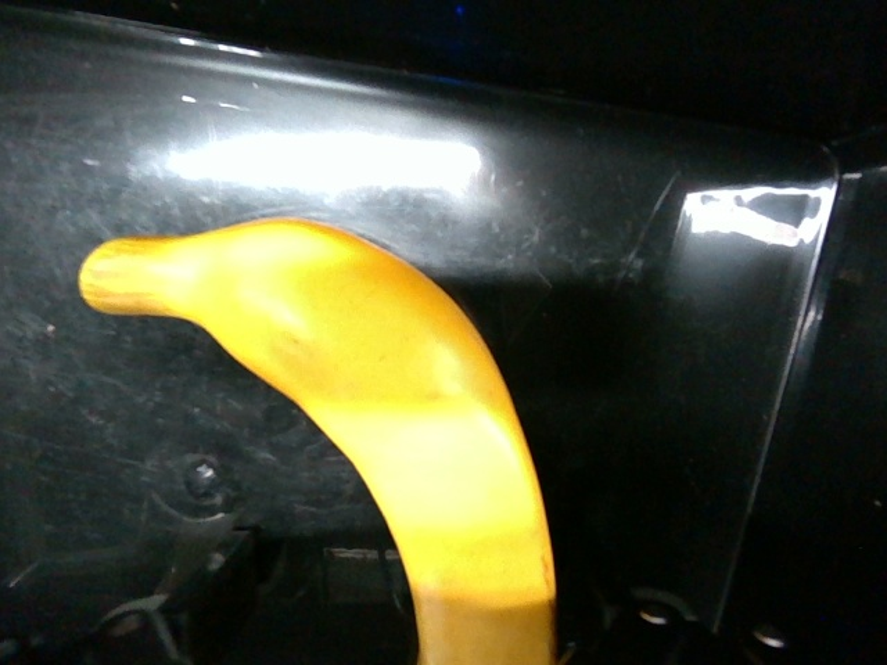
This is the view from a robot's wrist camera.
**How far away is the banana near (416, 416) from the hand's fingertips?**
0.079 meters.

